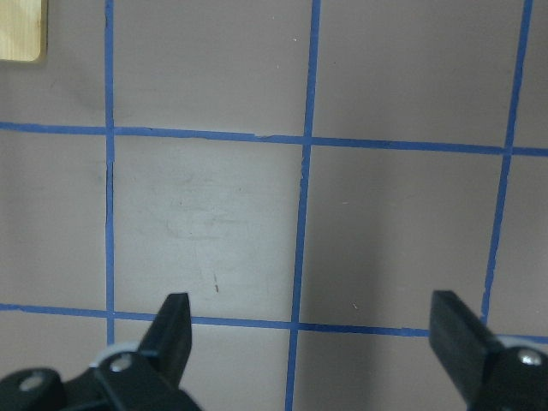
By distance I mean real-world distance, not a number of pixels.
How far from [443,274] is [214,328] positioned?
0.971 feet

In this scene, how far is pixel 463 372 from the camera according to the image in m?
0.113

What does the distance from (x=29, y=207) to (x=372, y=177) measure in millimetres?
424

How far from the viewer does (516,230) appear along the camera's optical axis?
484 mm

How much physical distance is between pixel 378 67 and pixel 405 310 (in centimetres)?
29.9

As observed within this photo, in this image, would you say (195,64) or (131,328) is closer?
(195,64)

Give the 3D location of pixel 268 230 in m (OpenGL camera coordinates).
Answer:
(-0.010, -0.029, -0.491)

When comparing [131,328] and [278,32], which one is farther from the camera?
[131,328]

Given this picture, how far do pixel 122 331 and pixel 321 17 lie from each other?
0.458 metres

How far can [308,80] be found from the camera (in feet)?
1.538

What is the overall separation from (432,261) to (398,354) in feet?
0.417

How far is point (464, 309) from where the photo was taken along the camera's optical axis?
12.1cm

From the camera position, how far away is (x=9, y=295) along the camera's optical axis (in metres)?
0.507

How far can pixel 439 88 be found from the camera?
1.535ft

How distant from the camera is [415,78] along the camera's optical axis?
1.531ft

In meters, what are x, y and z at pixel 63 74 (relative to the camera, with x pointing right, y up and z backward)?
(-0.253, 0.158, -0.472)

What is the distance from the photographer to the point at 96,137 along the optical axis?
0.481m

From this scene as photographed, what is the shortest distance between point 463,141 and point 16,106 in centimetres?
53.9

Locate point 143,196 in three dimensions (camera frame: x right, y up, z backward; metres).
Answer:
(-0.163, 0.013, -0.488)

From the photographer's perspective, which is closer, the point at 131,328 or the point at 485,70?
the point at 485,70

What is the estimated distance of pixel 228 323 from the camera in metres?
0.506
